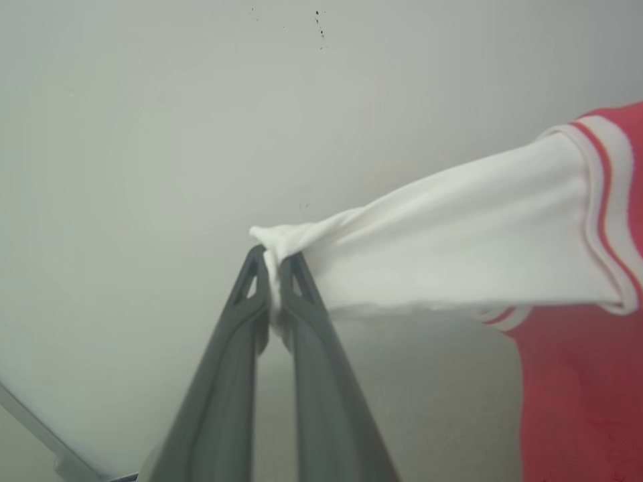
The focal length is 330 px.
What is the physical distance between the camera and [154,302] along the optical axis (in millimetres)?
590

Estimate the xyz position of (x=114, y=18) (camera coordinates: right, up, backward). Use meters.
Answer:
(-0.284, 0.309, -0.408)

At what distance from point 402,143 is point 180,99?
35.5 centimetres

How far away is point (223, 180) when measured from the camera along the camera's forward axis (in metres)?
0.524

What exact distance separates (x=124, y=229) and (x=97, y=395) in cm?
40.7

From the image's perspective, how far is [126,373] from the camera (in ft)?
2.122

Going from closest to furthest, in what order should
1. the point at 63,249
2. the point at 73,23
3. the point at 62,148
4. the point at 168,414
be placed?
1. the point at 73,23
2. the point at 62,148
3. the point at 63,249
4. the point at 168,414

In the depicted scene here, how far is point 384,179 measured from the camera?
1.863 ft

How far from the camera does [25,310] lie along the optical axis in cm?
55.5

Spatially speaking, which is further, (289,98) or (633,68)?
(633,68)

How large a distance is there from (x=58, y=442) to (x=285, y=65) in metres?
0.935

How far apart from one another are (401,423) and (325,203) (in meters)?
0.346

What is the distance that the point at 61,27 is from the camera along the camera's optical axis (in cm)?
39.8

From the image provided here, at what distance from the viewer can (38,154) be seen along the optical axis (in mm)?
458

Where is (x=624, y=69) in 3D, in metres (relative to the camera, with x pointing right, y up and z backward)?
(0.501, 0.284, -0.556)

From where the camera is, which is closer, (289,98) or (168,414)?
(289,98)

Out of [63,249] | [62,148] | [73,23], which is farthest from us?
[63,249]

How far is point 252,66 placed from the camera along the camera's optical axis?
1.527ft

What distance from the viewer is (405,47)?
0.491 m

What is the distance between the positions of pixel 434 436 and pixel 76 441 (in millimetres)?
796

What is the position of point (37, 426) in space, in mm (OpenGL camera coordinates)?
(-612, -405, -639)

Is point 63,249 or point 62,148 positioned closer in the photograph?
point 62,148

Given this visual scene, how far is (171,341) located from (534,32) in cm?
82.1
